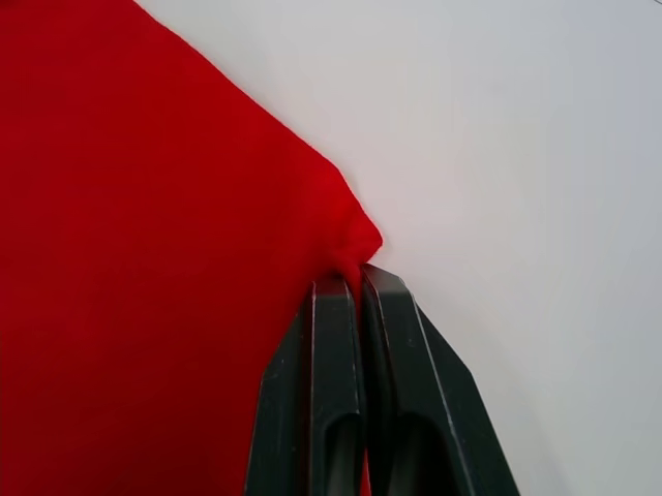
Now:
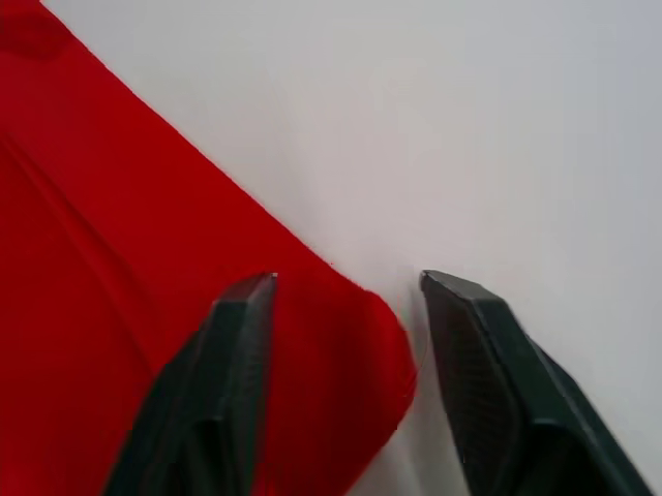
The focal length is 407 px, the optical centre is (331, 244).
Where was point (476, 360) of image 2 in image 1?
on the gripper
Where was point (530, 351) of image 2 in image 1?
on the gripper
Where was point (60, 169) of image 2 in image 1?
out of view
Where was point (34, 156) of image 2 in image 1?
out of view
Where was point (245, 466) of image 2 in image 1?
on the gripper
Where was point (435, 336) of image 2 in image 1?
on the gripper
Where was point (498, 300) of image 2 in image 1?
on the gripper
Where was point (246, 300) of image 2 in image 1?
on the gripper
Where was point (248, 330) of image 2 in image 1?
on the gripper
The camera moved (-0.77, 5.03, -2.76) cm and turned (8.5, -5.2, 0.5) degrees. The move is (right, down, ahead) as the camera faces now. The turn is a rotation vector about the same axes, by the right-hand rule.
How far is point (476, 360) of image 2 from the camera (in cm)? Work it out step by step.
Match in image 1: it moves with the camera, so can't triangulate
Estimated depth ≈ 6.8 cm
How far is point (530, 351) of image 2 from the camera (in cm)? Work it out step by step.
Match in image 1: it moves with the camera, so can't triangulate
Estimated depth ≈ 6.4 cm
